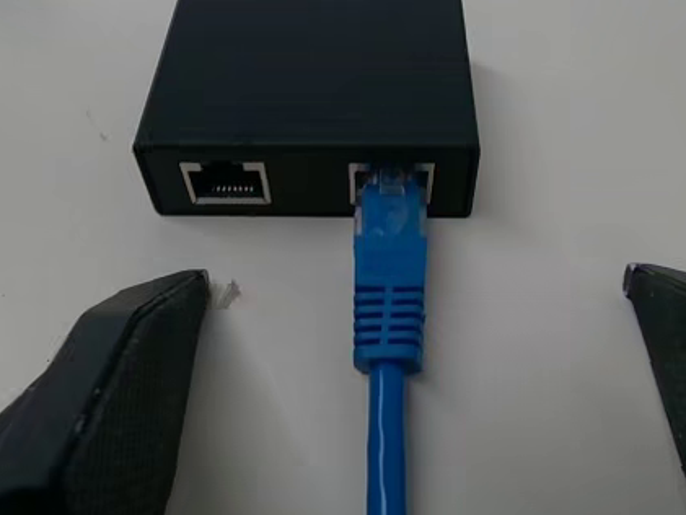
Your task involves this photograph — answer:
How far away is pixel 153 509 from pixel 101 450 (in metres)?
0.015

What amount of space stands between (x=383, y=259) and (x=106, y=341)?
0.141 ft

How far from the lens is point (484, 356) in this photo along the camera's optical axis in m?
0.098

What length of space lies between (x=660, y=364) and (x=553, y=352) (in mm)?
15

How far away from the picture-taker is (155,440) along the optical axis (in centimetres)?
7.5

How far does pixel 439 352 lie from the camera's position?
99 millimetres

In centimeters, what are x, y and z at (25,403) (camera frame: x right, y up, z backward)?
(-3.1, -1.4, -6.3)

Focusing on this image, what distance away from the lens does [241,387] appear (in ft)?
0.317

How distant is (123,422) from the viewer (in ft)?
0.219

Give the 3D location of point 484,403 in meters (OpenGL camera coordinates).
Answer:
(0.021, -0.021, -0.094)

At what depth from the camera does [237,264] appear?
10.9 centimetres

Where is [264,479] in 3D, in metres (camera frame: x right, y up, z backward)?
(-0.011, -0.030, -0.089)

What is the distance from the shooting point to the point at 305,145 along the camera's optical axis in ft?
0.327

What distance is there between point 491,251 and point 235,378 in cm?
4.7

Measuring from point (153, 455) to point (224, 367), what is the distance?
0.025 m

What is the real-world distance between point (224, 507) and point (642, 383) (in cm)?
6.3

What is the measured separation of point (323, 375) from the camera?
9.7 centimetres

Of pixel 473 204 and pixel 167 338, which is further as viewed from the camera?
pixel 473 204

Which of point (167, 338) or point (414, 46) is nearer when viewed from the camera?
point (167, 338)

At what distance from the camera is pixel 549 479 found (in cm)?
8.8

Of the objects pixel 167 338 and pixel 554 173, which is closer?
pixel 167 338
